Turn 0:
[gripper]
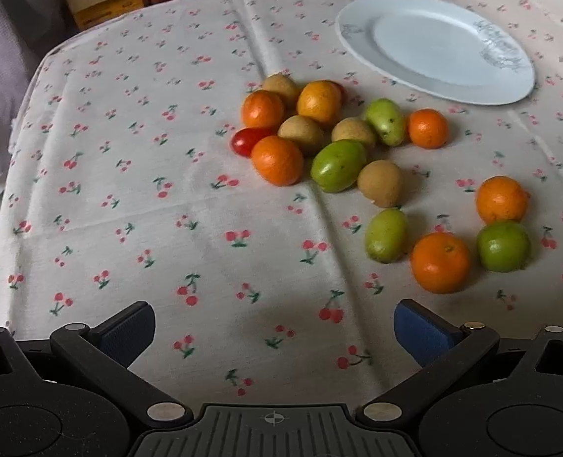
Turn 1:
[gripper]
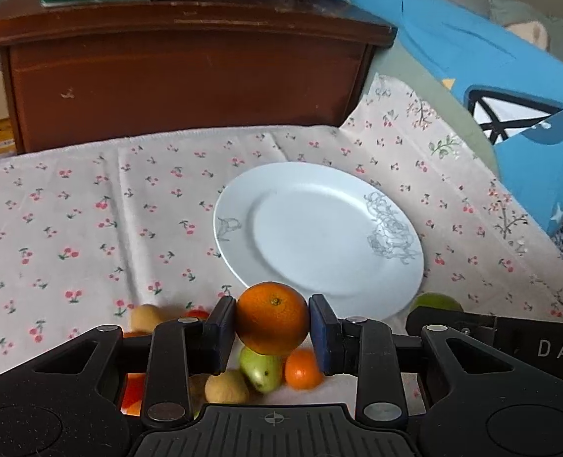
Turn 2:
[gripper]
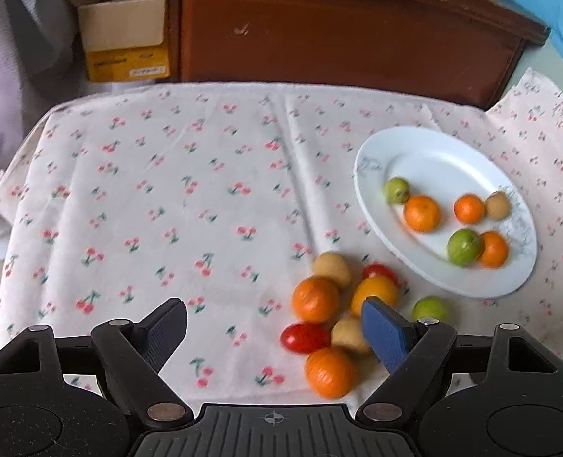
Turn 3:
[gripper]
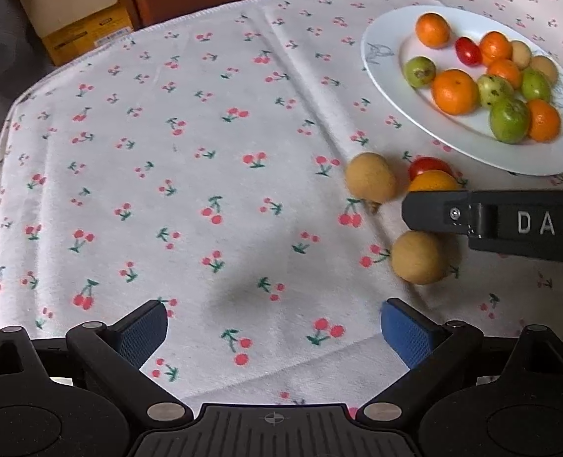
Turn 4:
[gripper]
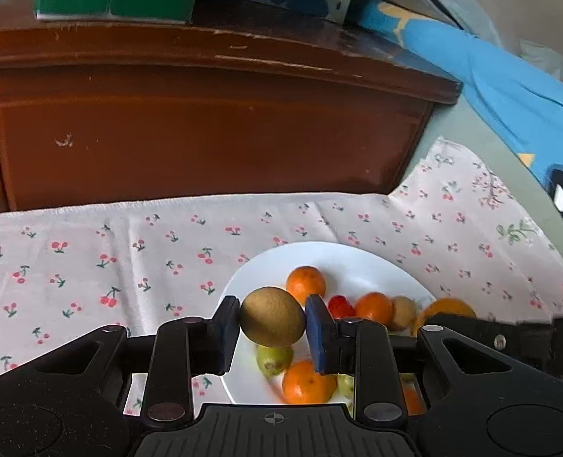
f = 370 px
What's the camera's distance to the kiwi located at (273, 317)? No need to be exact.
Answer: 14 centimeters
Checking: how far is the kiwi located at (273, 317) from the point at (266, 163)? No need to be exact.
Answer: 23 centimeters
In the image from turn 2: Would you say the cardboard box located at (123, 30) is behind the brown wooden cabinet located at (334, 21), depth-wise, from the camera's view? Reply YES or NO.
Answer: YES
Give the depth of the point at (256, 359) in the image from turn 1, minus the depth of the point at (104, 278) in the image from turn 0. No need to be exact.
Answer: 3 centimeters
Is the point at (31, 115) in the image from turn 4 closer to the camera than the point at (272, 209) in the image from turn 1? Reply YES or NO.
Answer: YES
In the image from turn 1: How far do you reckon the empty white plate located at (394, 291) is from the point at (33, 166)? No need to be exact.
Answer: 39 centimeters
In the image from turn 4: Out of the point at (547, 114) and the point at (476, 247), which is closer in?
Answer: the point at (547, 114)
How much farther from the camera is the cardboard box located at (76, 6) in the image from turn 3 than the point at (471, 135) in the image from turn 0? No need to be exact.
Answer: 10 centimeters
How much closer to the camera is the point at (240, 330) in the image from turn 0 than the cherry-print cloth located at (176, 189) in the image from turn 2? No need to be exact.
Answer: 11 centimeters
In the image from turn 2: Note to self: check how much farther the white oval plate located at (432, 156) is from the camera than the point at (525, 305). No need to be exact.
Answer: 9 centimeters
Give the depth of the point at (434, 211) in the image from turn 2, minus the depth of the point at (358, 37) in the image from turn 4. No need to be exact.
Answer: -10 centimeters
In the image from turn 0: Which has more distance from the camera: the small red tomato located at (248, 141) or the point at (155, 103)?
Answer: the point at (155, 103)
